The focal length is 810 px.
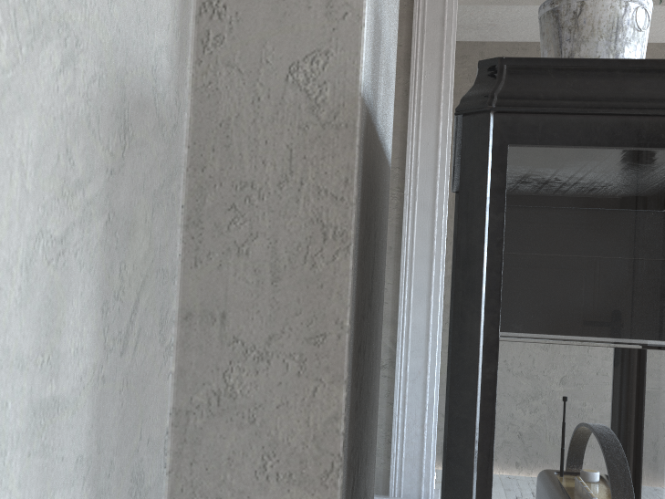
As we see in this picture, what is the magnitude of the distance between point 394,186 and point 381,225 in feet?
9.03

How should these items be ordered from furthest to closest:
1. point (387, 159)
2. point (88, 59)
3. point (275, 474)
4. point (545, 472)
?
point (387, 159), point (275, 474), point (545, 472), point (88, 59)

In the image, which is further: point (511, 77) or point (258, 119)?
point (258, 119)

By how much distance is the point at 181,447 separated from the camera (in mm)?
891

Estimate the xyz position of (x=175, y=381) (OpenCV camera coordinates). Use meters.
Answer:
(-0.18, 0.15, 0.90)

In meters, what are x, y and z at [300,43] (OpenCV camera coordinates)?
(-0.04, -0.23, 0.91)

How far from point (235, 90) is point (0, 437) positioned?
49 centimetres

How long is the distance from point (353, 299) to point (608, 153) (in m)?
0.30

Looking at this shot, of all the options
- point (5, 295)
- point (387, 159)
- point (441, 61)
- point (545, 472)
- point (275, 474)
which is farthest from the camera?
point (441, 61)

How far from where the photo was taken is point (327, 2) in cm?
91

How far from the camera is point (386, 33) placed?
3.77ft

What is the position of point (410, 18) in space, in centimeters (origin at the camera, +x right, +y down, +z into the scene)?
(38, -113, 400)

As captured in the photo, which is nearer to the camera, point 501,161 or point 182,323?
point 501,161

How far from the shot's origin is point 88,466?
0.70 meters

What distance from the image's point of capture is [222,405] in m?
0.89

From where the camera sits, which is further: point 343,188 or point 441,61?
point 441,61

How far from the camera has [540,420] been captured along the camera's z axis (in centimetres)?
78

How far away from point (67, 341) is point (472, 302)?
38 centimetres

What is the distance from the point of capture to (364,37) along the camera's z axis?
90 cm

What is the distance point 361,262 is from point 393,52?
1.55ft

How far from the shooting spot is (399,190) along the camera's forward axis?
394cm

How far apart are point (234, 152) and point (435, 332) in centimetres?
304

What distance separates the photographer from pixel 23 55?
0.57 m
